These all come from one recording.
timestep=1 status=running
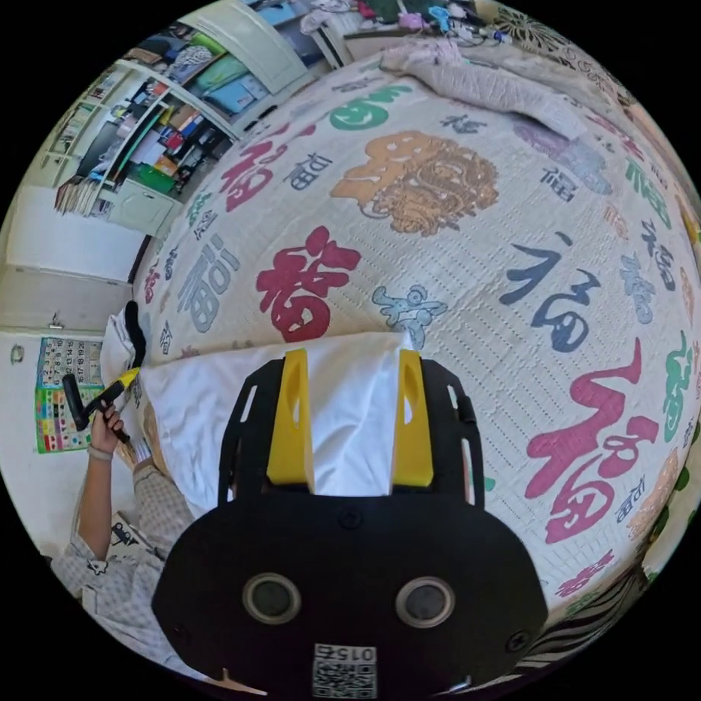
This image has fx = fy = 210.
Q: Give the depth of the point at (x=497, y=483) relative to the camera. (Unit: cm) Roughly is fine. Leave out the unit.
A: 13
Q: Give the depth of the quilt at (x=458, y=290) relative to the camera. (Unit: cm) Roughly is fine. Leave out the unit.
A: 15
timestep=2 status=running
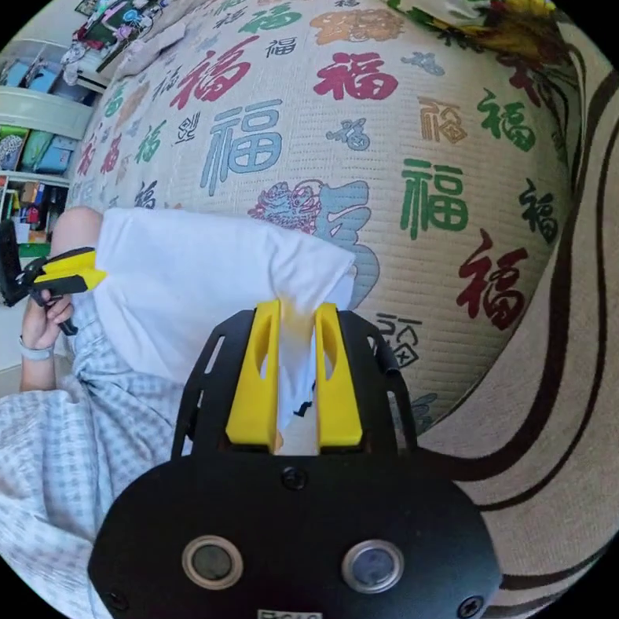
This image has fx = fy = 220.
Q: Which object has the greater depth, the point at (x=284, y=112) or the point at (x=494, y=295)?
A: point at (x=284, y=112)
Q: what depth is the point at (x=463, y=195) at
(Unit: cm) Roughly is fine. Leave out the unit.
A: 18
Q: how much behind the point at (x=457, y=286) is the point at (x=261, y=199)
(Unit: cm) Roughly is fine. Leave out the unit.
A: 4
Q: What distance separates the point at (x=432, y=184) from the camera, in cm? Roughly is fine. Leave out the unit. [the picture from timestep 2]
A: 19
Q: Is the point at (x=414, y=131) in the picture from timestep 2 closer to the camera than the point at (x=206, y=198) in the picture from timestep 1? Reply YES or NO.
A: YES
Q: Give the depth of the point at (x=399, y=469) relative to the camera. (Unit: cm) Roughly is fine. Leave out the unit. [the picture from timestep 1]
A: 6
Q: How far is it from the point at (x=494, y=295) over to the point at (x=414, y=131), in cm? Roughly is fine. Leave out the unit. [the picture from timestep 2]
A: 19
